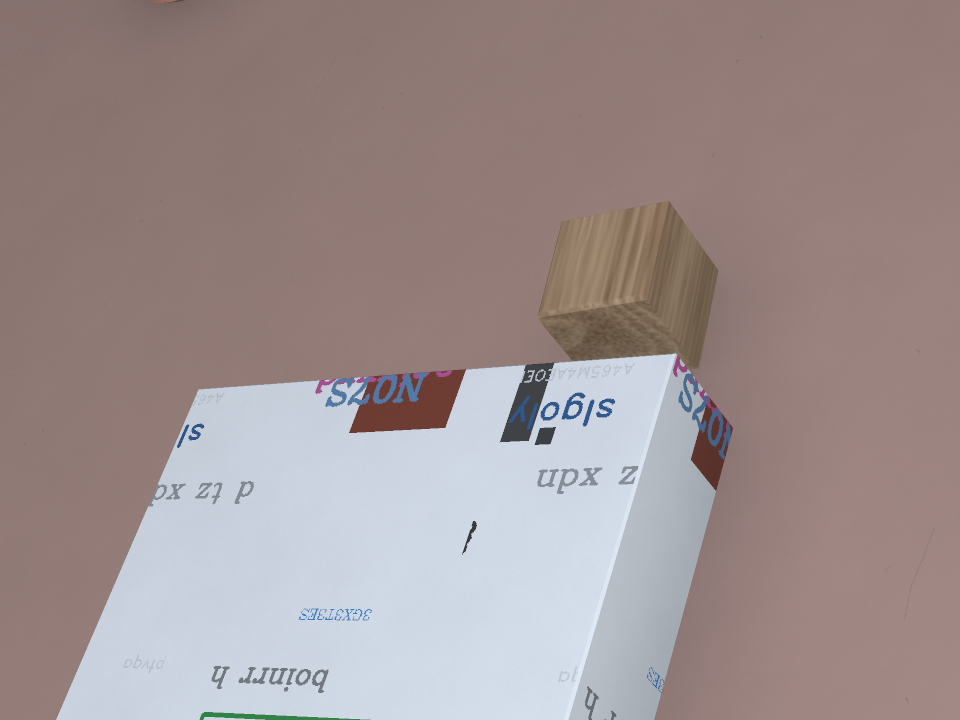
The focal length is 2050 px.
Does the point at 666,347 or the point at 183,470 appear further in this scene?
the point at 183,470

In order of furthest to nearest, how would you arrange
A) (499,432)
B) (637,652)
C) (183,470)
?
(183,470) → (499,432) → (637,652)

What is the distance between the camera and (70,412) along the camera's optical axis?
77.2cm

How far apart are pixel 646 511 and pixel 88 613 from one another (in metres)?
0.234

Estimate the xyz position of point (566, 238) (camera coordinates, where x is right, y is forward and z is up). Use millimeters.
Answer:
(26, 625, 37)

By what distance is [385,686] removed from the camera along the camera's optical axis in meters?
0.552

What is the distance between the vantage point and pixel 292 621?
23.05 inches

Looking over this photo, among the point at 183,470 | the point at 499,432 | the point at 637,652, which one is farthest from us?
the point at 183,470

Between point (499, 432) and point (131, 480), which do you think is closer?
point (499, 432)

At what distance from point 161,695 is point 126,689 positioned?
1.5 centimetres

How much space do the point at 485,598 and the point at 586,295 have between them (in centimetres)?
10.3

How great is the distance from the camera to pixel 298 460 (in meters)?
0.626

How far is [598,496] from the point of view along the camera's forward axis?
0.553 m

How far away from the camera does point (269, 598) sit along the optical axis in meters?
0.596

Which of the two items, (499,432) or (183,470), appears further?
(183,470)

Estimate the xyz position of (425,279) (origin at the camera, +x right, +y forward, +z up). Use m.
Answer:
(-0.019, 0.709, 0.028)

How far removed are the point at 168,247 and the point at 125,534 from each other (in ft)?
0.455

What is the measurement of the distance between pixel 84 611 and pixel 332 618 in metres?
0.153

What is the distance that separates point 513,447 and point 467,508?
0.072ft

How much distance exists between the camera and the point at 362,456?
0.612 metres

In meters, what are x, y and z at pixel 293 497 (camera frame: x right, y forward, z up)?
(-0.056, 0.617, -0.041)

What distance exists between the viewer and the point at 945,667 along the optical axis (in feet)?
1.683

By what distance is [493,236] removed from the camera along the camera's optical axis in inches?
27.72
